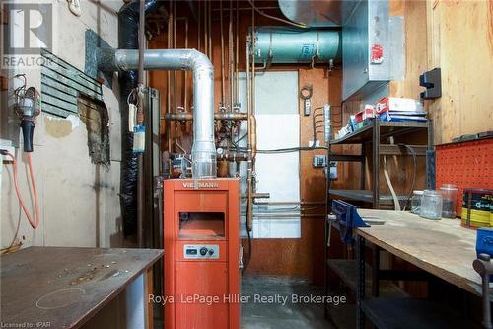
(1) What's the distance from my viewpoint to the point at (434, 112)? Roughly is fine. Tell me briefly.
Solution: 1.8 m from the camera.
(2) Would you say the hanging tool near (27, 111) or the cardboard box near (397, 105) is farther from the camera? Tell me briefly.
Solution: My answer is the cardboard box.
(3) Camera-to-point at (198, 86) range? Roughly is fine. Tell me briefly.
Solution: 2.1 m or so.
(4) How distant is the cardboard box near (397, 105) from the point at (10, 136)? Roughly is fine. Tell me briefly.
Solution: Best guess: 2.0 m.
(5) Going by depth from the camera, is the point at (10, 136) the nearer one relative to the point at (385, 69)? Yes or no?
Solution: Yes
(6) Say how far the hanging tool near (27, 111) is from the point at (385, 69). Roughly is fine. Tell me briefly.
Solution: That's roughly 2.1 m.
